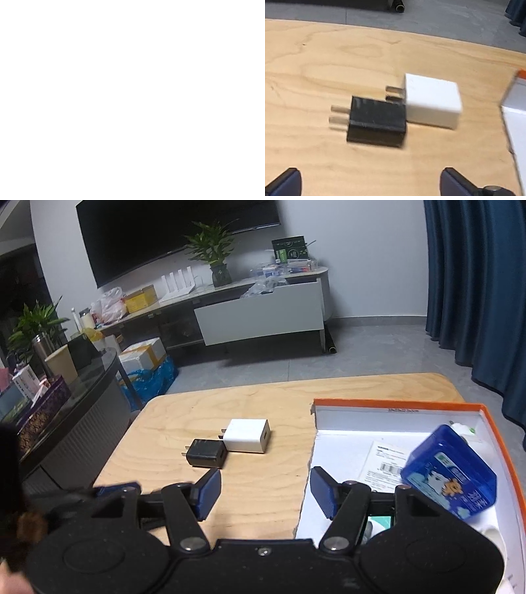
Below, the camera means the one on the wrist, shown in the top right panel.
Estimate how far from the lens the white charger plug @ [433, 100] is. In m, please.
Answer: 0.235
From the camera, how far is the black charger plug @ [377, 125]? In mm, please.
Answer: 213
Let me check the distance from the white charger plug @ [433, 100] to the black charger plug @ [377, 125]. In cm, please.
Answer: 5.5
